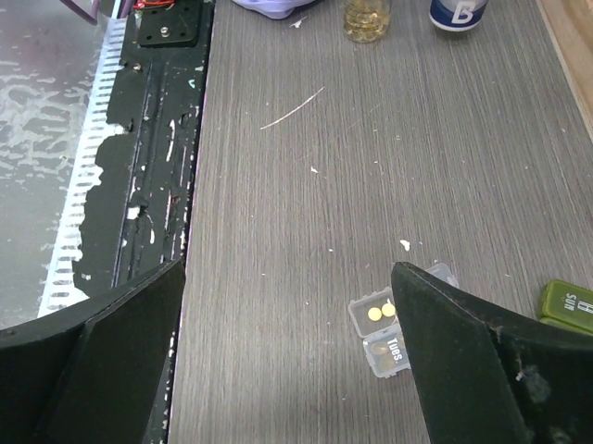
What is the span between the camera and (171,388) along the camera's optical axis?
11.28 inches

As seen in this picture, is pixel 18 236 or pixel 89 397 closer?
pixel 89 397

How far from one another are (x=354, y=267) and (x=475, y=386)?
8.78 inches

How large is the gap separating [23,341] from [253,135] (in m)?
0.314

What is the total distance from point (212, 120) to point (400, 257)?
23.0 cm

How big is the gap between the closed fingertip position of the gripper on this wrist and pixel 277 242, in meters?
0.170

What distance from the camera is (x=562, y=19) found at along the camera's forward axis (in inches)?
13.61

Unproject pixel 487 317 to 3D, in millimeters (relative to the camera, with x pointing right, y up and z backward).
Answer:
(46, -22, -85)

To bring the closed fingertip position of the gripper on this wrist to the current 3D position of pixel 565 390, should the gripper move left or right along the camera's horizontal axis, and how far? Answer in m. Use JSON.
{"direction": "right", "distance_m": 0.044}

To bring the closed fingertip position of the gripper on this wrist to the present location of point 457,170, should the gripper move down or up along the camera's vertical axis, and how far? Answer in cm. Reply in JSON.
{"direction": "up", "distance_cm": 6.8}

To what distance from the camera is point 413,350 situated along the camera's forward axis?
0.125 m

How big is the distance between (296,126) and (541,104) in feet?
0.761

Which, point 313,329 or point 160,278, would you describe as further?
point 313,329

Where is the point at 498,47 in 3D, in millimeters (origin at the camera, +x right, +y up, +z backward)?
(211, 182, -367)

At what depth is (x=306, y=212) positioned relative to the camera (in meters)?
0.327

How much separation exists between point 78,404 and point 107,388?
1.2 centimetres

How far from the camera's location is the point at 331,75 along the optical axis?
14.88 inches

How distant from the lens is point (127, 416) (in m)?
0.103

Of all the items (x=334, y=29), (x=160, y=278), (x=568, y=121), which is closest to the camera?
(x=160, y=278)

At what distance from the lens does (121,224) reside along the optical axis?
33.9cm

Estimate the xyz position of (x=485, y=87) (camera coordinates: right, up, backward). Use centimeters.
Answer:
(19.0, 13.6, -35.2)

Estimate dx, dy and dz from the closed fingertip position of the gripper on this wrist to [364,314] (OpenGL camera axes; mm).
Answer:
(60, -52, -138)

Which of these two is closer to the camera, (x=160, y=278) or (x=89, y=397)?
(x=89, y=397)

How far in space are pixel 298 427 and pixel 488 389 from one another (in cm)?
22.5

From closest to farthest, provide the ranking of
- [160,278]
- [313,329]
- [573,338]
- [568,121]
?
[573,338] → [160,278] → [313,329] → [568,121]

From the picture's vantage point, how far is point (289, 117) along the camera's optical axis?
36.5cm

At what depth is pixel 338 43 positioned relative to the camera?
1.286ft
